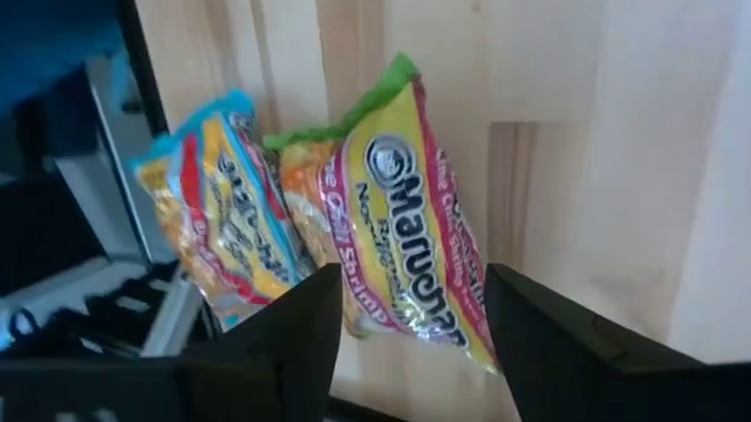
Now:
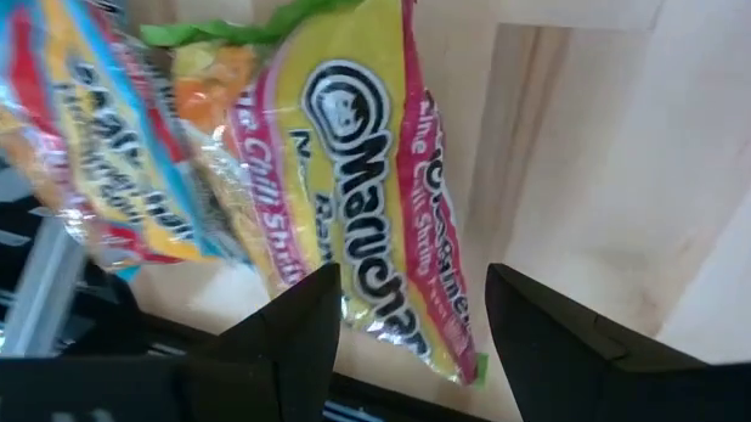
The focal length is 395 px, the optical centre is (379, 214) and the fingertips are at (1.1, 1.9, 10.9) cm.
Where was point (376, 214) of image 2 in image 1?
[422, 235]
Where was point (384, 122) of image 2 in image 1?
[414, 165]
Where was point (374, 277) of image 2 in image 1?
[424, 287]
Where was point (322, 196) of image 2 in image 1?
[381, 220]
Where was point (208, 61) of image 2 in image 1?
[303, 152]
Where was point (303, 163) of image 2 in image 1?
[364, 205]
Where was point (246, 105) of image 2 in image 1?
[329, 171]
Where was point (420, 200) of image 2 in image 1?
[450, 224]
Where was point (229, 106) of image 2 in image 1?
[318, 174]
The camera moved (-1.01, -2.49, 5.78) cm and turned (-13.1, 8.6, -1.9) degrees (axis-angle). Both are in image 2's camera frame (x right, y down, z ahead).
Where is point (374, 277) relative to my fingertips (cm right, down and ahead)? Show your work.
Same point in image 1: (424, 287)
Lens distortion: small
Without the rotation = (424, 287) rotated by (13.1, -8.6, 1.9) degrees = (363, 196)
Shift in y = 196 - 277 = -81 px
Pixels from centre = 196 - 214 = -18 px
Depth = (focal length * move down - pixels from centre * move ahead) / shift = (395 * (-2.49) - (-18) * 5.78) / (-81) = (-983.55 - (-104.04)) / (-81) = -879.51 / (-81) = 10.9 cm
Right of the camera = (x - centre x) * depth / focal length = (374 - 379) * 10.9 / 395 = -0.1 cm
Down from the camera = (y - centre y) * depth / focal length = (277 - 214) * 10.9 / 395 = 1.7 cm
Offset = (right, down, depth) - fingertips = (-0.1, 1.7, 10.9) - (1.1, 1.9, 10.9) = (-1.2, -0.2, 0.0) cm
Between the fingers? yes
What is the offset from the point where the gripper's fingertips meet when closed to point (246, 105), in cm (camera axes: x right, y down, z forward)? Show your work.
Same point in image 1: (329, 171)
Lens distortion: small, but there's too little parallax to triangulate reliably
Depth ~ 10.6 cm
Right of the camera = (x - centre x) * depth / focal length = (246 - 379) * 10.6 / 395 = -3.6 cm
Down from the camera = (y - centre y) * depth / focal length = (105 - 214) * 10.6 / 395 = -2.9 cm
Offset = (right, down, depth) - fingertips = (-3.6, -2.9, 10.6) - (1.1, 1.9, 10.9) = (-4.7, -4.8, -0.3) cm
Between the fingers? no
